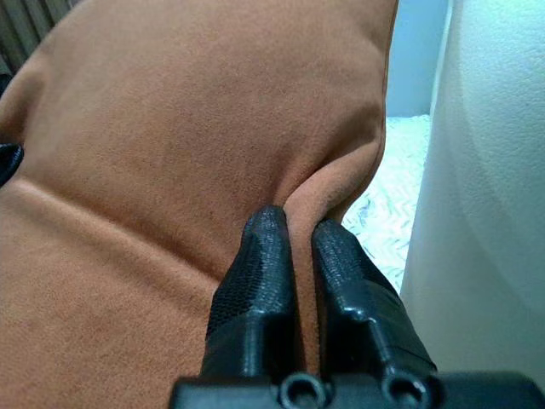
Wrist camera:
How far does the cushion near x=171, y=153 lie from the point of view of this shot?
Looks like 110 mm.
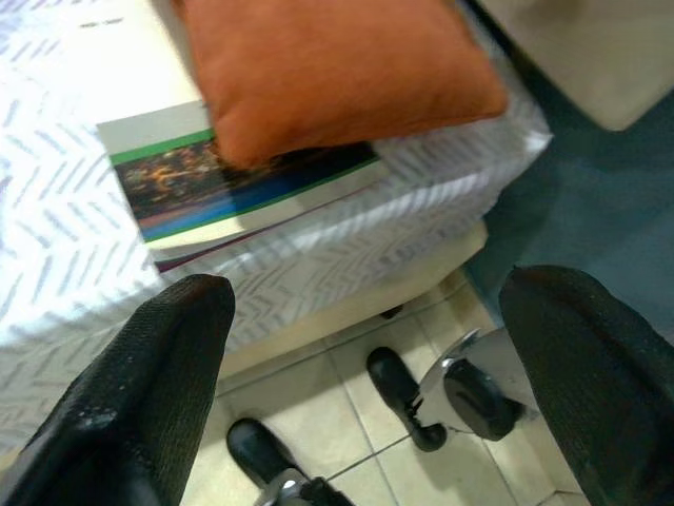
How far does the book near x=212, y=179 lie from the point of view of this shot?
Looks like 334 mm.
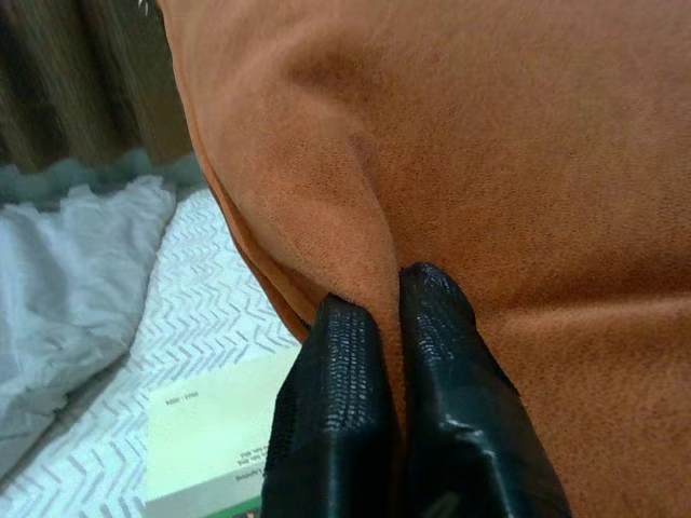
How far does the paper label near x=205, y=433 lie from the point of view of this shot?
Looks like 462 mm.
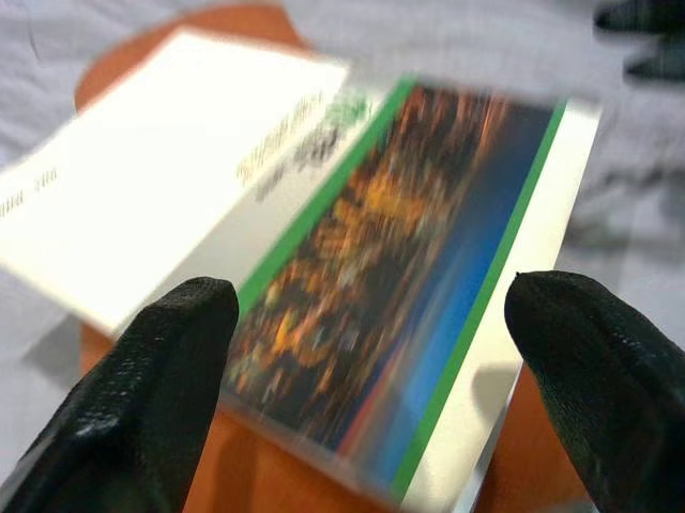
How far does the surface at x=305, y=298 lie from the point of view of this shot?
Looks like 162 mm.
